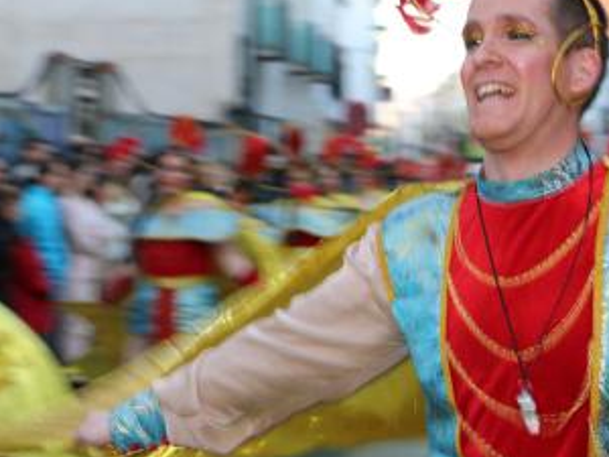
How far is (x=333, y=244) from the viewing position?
2744 millimetres

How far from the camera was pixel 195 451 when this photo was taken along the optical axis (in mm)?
2648

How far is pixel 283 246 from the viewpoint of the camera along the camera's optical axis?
29.3 ft

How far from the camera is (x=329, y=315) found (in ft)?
8.52

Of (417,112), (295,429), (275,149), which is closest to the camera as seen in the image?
(295,429)

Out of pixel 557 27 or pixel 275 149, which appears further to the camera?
pixel 275 149

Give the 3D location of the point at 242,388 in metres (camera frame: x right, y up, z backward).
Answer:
(-0.11, -0.29, -2.61)

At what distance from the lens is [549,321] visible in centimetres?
231

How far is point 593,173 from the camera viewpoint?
2447 mm

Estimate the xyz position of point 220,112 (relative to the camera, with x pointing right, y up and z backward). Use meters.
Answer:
(-1.34, 1.85, -23.23)

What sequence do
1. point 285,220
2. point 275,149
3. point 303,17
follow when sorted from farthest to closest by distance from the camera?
point 303,17 → point 275,149 → point 285,220

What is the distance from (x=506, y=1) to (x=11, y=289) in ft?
21.1

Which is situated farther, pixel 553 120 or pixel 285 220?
pixel 285 220

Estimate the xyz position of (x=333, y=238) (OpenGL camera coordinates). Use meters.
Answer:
(0.06, -0.02, -2.74)

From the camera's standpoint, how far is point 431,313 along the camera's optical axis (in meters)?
2.47

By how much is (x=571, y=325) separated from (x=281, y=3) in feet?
83.9

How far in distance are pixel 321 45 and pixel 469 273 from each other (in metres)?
31.3

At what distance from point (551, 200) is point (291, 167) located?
26.6 ft

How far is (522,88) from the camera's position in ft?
7.77

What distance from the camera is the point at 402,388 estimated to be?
2902mm

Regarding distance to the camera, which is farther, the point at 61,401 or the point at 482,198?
the point at 61,401

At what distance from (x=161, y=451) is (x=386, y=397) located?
19.7 inches

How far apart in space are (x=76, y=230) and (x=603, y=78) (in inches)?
305
